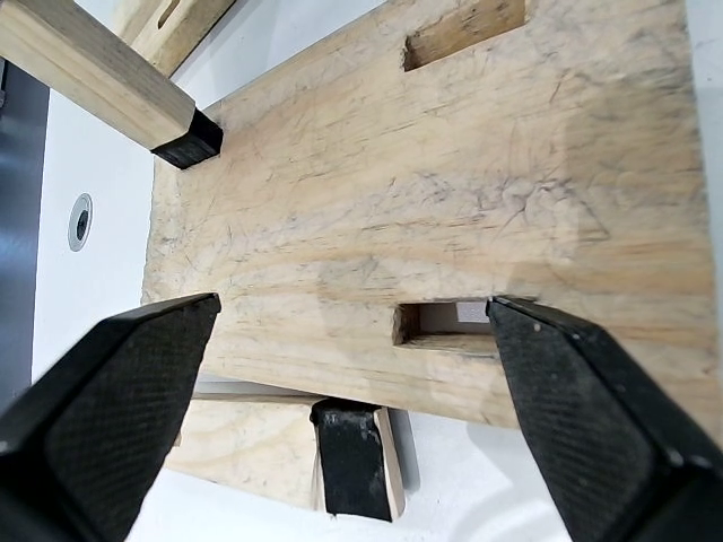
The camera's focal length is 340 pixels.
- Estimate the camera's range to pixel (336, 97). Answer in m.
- 0.139m.
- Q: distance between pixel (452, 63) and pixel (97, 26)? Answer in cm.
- 14.2cm.
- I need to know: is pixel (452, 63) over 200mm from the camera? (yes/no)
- No.
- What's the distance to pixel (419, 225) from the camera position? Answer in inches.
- 4.4in.
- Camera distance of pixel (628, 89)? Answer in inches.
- 3.5in.
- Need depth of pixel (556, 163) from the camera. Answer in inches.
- 3.7in.
